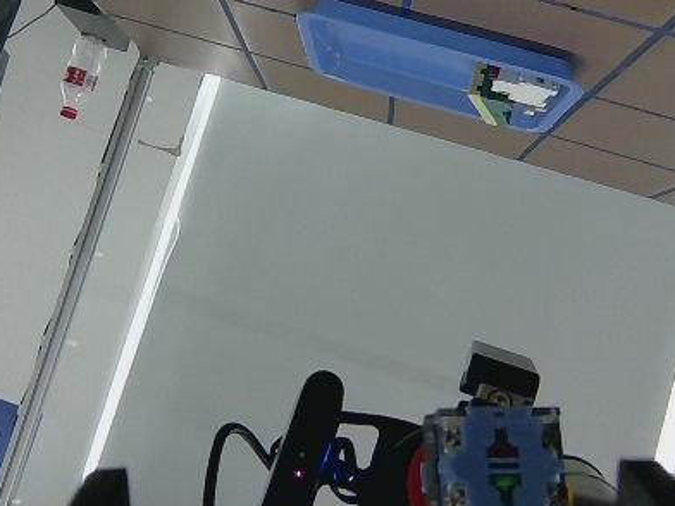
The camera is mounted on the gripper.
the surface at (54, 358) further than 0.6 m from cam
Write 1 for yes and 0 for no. 1
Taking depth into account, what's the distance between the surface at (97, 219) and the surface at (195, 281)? about 1.16 m
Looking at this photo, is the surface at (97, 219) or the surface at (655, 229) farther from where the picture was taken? the surface at (655, 229)
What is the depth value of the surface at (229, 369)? about 2.57 m
